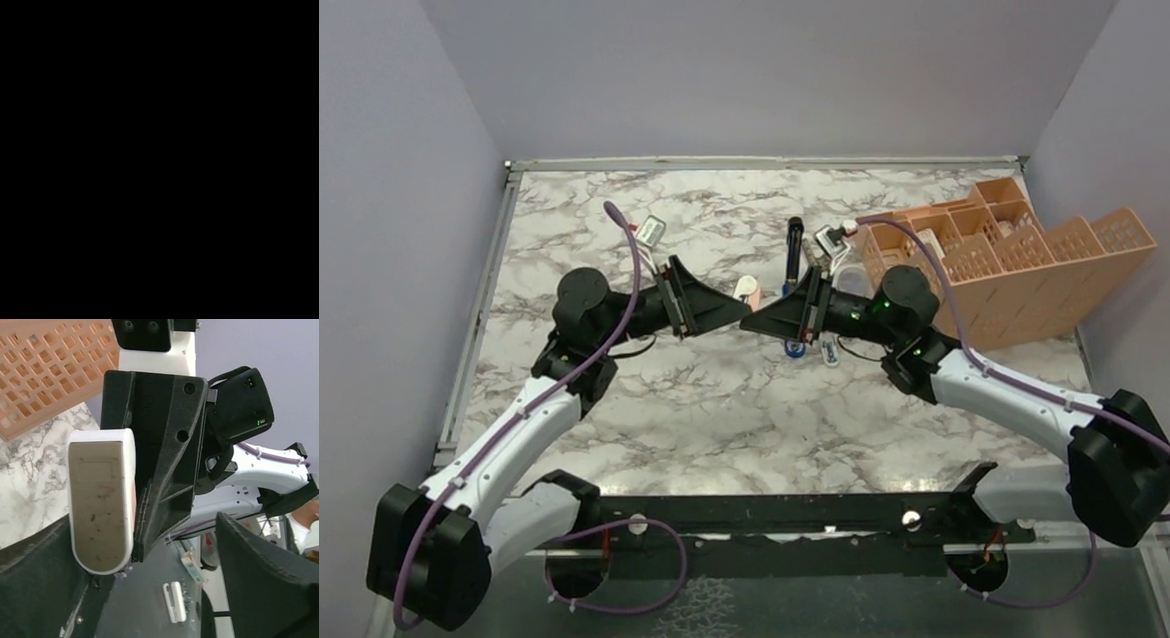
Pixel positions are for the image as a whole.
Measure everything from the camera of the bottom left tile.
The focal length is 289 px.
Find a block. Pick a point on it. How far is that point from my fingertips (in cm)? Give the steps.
Where the fingertips would meet: pixel (147, 518), depth ≈ 14.9 cm
Block: pixel (99, 499), depth ≈ 12.6 cm
Ahead = object depth - fingertip depth = 12.6 - 14.9 = -2.3 cm
Right of the fingertips ≈ -2.0 cm
Down from the fingertips ≈ -1.1 cm
Straight-line distance = sqrt(ahead^2 + right^2 + down^2) = sqrt((-2.3)^2 + (-2.0)^2 + (-1.1)^2) = 3.2 cm
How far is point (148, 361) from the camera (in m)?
0.211
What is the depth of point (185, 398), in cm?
18.8
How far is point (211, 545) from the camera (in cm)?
146.6
